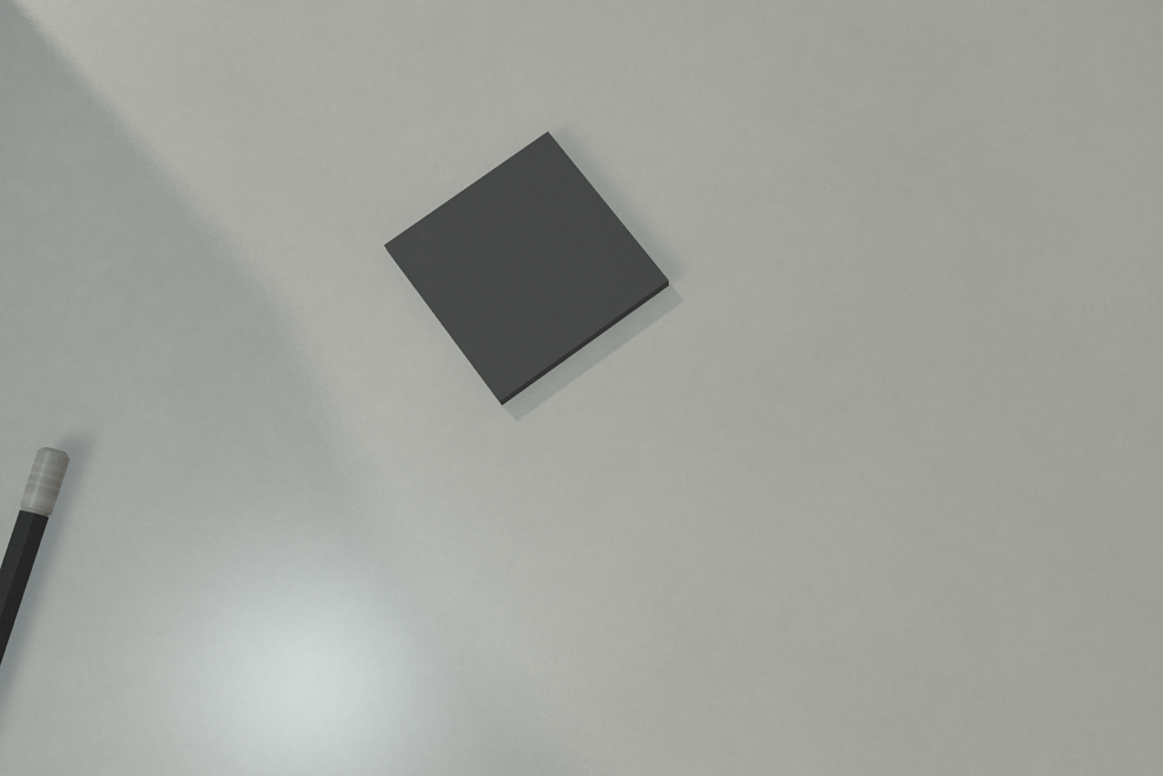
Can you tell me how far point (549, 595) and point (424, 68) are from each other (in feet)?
0.43

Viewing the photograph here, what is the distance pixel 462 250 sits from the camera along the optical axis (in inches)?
11.87

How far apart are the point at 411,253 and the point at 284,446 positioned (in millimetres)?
52

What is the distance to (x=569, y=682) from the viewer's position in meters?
0.28

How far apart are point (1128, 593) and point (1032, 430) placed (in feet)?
0.13

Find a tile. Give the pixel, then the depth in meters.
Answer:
(526, 267), 0.299 meters

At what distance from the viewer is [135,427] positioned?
300 mm

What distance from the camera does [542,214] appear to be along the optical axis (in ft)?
0.99

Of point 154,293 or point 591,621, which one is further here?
point 154,293

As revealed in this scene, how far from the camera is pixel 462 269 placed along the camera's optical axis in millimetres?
300

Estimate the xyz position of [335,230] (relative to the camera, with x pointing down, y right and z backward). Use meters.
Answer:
(-0.037, -0.058, -0.309)

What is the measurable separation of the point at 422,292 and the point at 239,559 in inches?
2.83

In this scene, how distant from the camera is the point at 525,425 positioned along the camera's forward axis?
293 mm

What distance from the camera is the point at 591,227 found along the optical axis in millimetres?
301

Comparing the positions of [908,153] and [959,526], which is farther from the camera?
[908,153]

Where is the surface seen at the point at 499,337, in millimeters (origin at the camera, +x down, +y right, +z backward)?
(-11, -18, -295)

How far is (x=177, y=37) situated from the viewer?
0.33 metres
